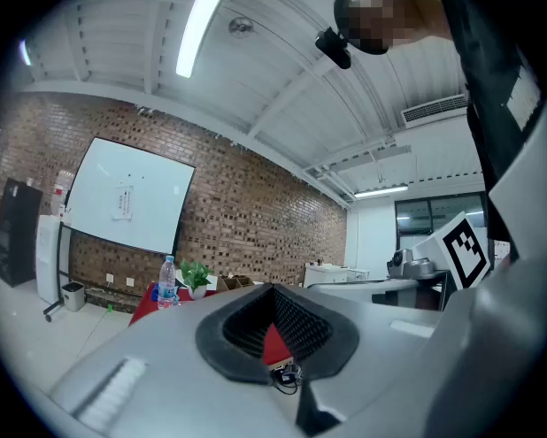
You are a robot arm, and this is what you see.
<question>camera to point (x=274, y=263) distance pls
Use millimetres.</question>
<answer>Somewhere near 2097 mm.</answer>
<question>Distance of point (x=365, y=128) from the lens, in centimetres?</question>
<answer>Estimated at 164.2 cm.</answer>
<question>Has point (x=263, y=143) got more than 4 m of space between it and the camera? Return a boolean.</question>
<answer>False</answer>
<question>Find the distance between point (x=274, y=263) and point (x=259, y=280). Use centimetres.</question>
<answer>Just about 37.2 cm.</answer>
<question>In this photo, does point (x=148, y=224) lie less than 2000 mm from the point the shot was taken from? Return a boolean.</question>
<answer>True</answer>
